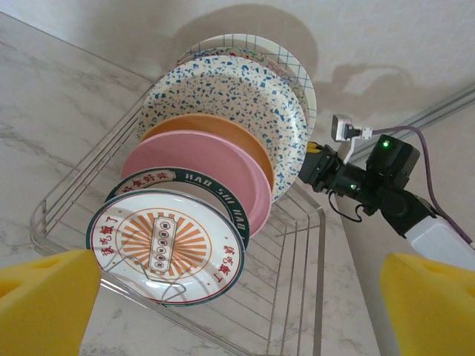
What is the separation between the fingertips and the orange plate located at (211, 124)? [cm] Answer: From the fingertips, the distance to the orange plate located at (211, 124) comes to 27.2 cm.
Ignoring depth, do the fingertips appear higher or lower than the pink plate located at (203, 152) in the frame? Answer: The fingertips are lower in the frame.
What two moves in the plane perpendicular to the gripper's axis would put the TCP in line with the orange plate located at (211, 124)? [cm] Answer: In the gripper frame, pointing the fingers straight at the orange plate located at (211, 124) calls for a shift of 3.5 cm to the left and 4.4 cm down.
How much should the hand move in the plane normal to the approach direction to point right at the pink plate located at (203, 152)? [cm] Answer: In the tool frame, pointing the fingers straight at the pink plate located at (203, 152) calls for a shift of 4.4 cm to the left and 7.1 cm down.
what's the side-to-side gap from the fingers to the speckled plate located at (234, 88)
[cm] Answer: The horizontal offset in the image from the tool tip to the speckled plate located at (234, 88) is 1.0 cm to the left.
